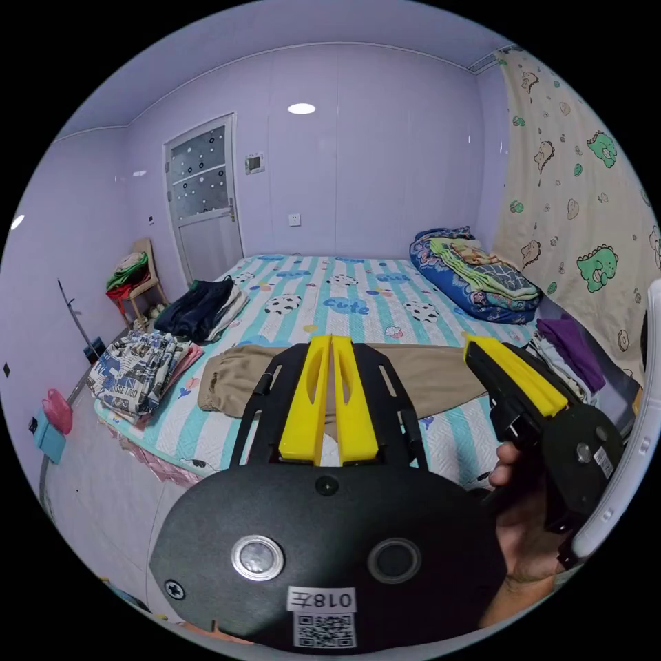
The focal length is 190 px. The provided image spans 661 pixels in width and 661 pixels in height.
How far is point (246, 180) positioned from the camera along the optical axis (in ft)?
4.324

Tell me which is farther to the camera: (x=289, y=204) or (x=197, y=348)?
(x=289, y=204)

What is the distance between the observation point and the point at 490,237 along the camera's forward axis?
1.170m

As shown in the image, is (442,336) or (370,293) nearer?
(442,336)

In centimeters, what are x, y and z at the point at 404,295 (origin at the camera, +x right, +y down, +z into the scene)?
(43.3, -24.9, 110.1)

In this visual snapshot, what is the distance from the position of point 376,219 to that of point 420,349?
1345 mm

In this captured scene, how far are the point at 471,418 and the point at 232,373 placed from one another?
73.9cm

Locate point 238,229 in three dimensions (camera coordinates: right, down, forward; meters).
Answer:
(-0.932, -1.060, 1.621)

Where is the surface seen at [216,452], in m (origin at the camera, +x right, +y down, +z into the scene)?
(-0.297, 0.296, 0.390)

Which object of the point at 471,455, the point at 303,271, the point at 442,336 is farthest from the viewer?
the point at 303,271

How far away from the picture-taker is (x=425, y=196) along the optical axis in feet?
4.364

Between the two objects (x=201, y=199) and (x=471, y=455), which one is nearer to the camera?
(x=471, y=455)

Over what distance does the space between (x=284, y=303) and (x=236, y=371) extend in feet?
1.700

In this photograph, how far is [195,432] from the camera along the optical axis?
41.5cm

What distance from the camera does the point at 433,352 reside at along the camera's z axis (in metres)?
0.680

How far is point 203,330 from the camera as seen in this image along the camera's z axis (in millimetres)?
696

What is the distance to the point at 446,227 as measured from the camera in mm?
1462

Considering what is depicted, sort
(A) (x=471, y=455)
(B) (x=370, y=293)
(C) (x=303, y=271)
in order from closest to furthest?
(A) (x=471, y=455) → (B) (x=370, y=293) → (C) (x=303, y=271)

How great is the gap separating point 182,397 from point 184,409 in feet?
0.161

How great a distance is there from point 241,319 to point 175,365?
0.404 m

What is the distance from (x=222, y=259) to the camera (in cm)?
182.2

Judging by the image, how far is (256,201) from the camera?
144.9 cm

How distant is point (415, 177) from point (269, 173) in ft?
4.176
